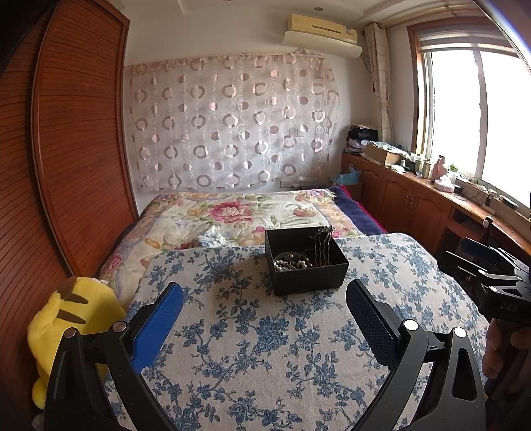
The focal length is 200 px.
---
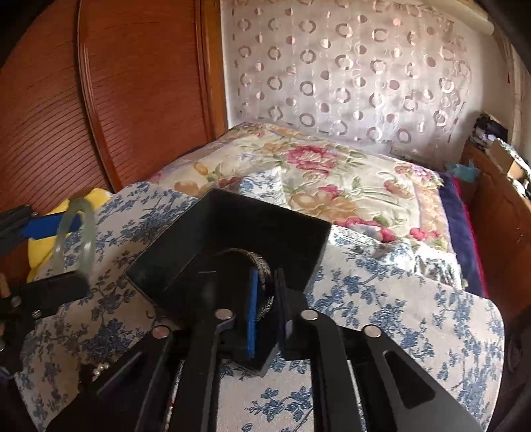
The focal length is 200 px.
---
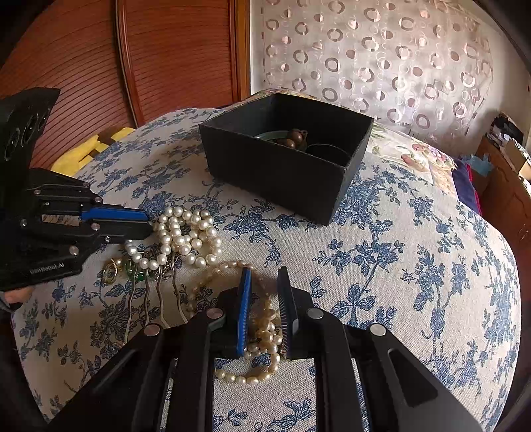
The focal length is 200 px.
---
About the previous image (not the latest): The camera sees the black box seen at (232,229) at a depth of 21 cm.
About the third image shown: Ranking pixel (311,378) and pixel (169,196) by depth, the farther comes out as pixel (169,196).
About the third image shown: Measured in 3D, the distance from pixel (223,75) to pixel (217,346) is 134 cm.
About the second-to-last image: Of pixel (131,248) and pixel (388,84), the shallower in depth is pixel (131,248).
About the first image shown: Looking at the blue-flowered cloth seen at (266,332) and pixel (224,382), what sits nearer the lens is pixel (224,382).
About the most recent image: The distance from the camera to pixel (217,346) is 7 cm.
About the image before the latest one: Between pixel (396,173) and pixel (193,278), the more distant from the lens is pixel (396,173).
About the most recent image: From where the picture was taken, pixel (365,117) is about 18 cm away.
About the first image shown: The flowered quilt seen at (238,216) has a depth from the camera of 123 cm.
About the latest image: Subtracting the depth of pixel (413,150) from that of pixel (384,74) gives 36 cm.
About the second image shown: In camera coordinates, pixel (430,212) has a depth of 67 cm.
